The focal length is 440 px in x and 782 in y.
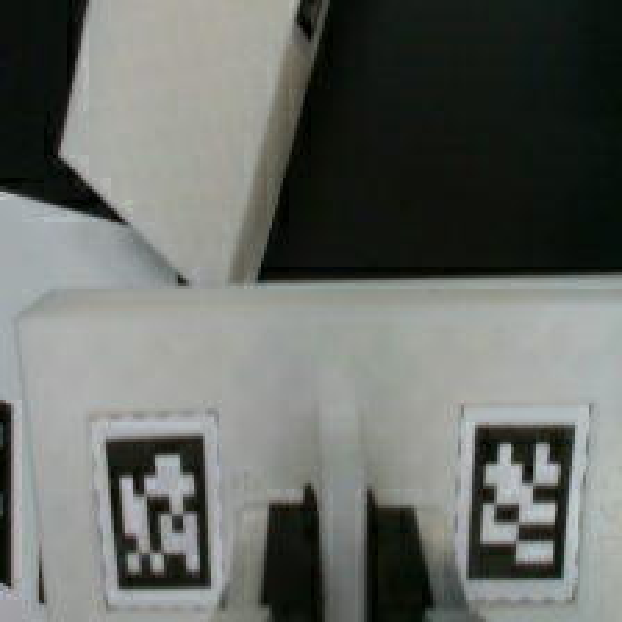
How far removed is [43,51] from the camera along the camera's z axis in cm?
16.4

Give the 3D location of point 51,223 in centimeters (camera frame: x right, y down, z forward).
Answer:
(-10.2, -1.8, 17.1)

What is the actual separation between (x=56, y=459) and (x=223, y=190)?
0.187 ft

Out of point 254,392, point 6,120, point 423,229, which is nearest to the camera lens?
point 254,392

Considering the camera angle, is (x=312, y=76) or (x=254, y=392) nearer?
(x=254, y=392)

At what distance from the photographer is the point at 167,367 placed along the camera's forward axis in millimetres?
107

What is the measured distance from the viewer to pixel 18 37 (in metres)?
0.166

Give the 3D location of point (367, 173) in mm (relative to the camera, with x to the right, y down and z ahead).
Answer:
(17, -25, 144)

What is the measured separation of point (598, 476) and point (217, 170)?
108mm

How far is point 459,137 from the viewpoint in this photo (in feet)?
0.449

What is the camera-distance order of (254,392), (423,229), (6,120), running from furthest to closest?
1. (6,120)
2. (423,229)
3. (254,392)

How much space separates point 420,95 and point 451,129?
0.44 inches

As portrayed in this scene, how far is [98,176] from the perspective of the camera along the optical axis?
0.128 m

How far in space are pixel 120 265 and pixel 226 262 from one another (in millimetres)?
64

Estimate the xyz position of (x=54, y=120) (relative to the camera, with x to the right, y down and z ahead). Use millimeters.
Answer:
(-99, -39, 167)

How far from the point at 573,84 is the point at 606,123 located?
0.45 inches

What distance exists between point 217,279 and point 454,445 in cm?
6.8

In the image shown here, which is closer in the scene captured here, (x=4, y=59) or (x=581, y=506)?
(x=581, y=506)

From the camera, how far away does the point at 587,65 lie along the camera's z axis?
5.01 inches

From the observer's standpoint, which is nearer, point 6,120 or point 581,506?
point 581,506

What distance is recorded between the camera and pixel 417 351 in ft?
0.347

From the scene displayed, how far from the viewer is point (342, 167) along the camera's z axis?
14.6 centimetres

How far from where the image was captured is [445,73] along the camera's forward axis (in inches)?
5.35
